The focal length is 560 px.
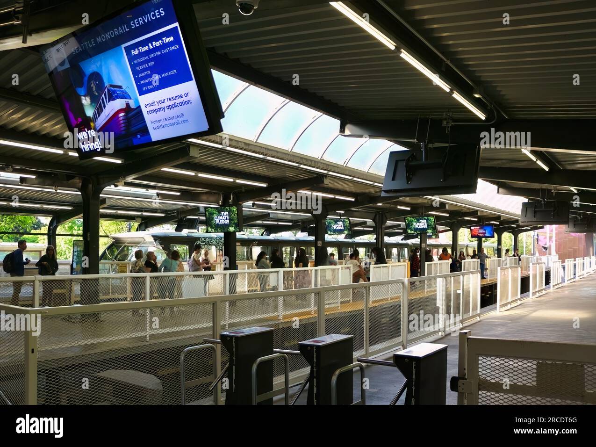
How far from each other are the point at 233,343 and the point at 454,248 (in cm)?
3286

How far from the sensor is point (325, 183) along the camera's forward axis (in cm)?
1741

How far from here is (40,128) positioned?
11.2m

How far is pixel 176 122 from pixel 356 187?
54.2ft

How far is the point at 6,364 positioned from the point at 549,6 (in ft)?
20.3

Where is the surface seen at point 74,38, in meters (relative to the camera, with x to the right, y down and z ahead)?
(-2.25, -1.86, 5.59)

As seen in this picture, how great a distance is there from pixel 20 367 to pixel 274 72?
5.29 meters

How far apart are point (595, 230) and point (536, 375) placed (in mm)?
32558

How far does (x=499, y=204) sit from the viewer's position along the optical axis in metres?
32.8

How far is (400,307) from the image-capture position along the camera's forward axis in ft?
31.2

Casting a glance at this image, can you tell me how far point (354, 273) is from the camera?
42.4ft

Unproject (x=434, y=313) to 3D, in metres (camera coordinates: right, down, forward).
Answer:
(2.69, 1.78, 11.02)

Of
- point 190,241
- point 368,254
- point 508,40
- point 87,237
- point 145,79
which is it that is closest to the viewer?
point 145,79

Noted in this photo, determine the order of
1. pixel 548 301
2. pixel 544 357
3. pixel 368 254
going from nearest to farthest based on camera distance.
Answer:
pixel 544 357, pixel 548 301, pixel 368 254

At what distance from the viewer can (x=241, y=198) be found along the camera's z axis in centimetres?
1990

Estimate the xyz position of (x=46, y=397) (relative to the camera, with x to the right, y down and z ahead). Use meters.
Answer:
(-1.97, 1.36, 4.36)

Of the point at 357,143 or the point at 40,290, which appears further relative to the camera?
the point at 357,143

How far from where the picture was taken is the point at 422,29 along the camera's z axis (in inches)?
259

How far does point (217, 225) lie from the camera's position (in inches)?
778

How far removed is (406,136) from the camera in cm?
1059

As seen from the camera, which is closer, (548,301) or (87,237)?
(87,237)

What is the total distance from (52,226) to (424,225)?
17855 mm

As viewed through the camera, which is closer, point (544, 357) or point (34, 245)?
point (544, 357)
